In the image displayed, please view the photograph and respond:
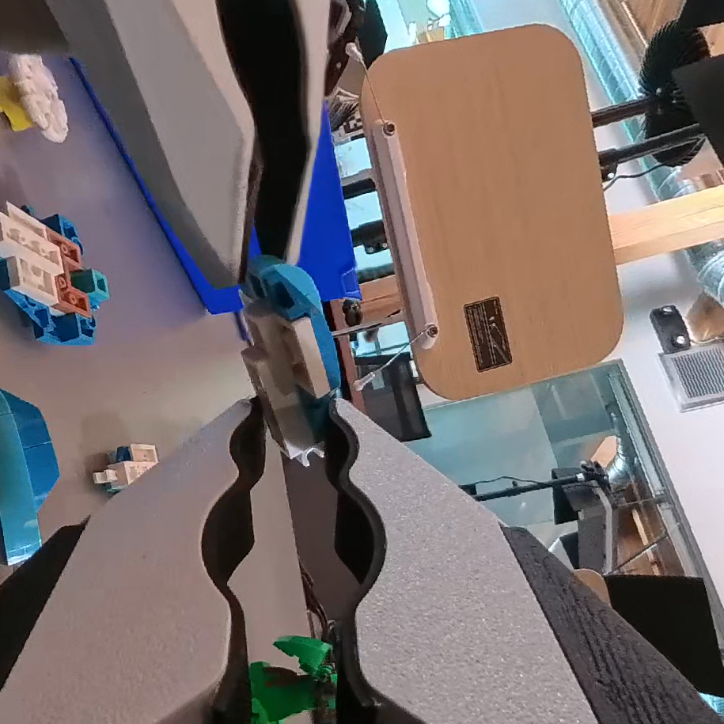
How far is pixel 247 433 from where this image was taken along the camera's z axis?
0.387 feet

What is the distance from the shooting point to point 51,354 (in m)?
0.19

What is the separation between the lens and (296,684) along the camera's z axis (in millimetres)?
286

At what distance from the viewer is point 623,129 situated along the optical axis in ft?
16.71

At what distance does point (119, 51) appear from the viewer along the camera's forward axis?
0.309 feet

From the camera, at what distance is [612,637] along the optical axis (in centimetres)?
7.7

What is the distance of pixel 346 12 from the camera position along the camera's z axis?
791mm

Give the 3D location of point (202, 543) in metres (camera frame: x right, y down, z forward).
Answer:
(-0.023, 0.027, 0.087)

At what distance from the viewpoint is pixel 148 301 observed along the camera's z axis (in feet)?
1.01

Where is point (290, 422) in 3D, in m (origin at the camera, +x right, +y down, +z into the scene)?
(-0.015, 0.013, 0.126)

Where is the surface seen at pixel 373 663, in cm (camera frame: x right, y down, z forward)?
(0.1, 3.6, 7.0)

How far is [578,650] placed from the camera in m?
0.07
